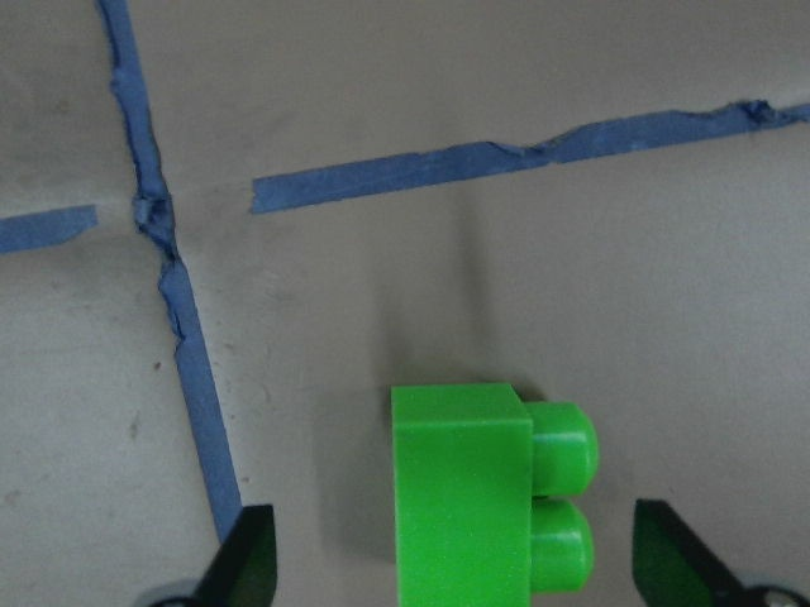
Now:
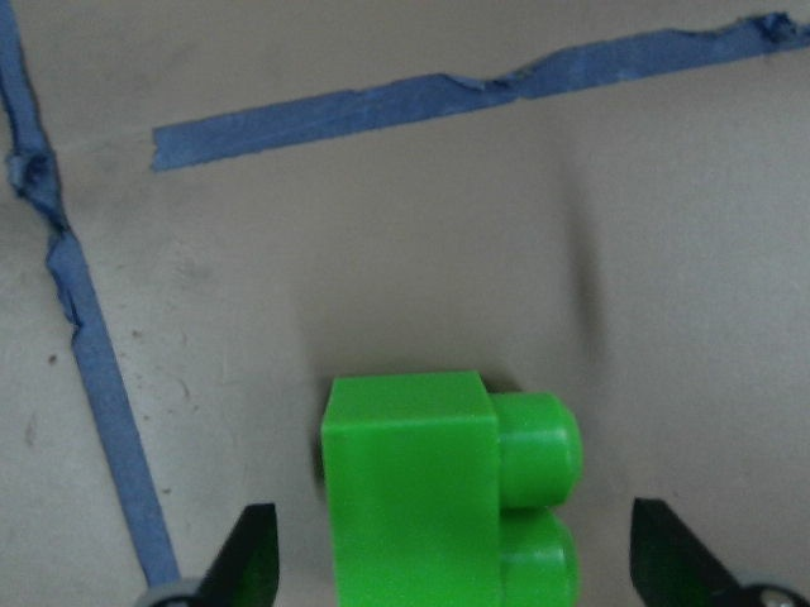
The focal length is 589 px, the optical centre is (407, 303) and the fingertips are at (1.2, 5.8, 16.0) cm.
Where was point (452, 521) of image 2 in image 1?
[493, 504]
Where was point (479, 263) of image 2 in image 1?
[514, 294]
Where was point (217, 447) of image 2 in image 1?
[290, 442]
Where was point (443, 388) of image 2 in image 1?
[484, 397]
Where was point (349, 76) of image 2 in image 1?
[415, 142]
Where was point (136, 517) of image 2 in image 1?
[218, 501]
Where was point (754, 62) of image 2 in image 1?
[741, 138]
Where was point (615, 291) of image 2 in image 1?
[625, 320]
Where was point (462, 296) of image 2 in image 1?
[500, 321]
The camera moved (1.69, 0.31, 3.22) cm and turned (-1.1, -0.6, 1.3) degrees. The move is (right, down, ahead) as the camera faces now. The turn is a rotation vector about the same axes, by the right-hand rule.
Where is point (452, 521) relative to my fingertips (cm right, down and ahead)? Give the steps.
Same point in image 1: (493, 504)
Lens distortion: small
With the camera's turn undone = (493, 504) rotated by (1.1, 0.6, -1.3) degrees = (503, 490)
Shift in x = 503 − 452 = 51 px
Pixels from centre = 503 − 407 = 96 px
Depth = (focal length × move right − pixels from centre × move ahead) / shift = (589 × 1.69 − 96 × 3.22) / 51 = (995.41 − 309.12) / 51 = 686.29 / 51 = 13.5 cm
Right of the camera = (x − centre x) × depth / focal length = (452 − 407) × 13.5 / 589 = 1.0 cm
Down from the camera = (y − centre y) × depth / focal length = (521 − 303) × 13.5 / 589 = 5.0 cm
From the fingertips = (right, down, depth) − fingertips = (1.0, 5.0, 13.5) − (1.2, 5.8, 16.0) = (-0.2, -0.8, -2.5) cm
Between the fingers? maybe
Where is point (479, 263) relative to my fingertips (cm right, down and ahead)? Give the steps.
Same point in image 1: (514, 294)
Lens distortion: small
With the camera's turn undone = (514, 294) rotated by (1.1, 0.6, -1.3) degrees = (520, 280)
Shift in x = 520 − 479 = 41 px
Pixels from centre = 520 − 407 = 113 px
Depth = (focal length × move right − pixels from centre × move ahead) / shift = (589 × 1.69 − 113 × 3.22) / 41 = (995.41 − 363.86) / 41 = 631.55 / 41 = 15.4 cm
Right of the camera = (x − centre x) × depth / focal length = (479 − 407) × 15.4 / 589 = 1.9 cm
Down from the camera = (y − centre y) × depth / focal length = (263 − 303) × 15.4 / 589 = -1.0 cm
From the fingertips = (right, down, depth) − fingertips = (1.9, -1.0, 15.4) − (1.2, 5.8, 16.0) = (0.7, -6.8, -0.6) cm
Between the fingers? no
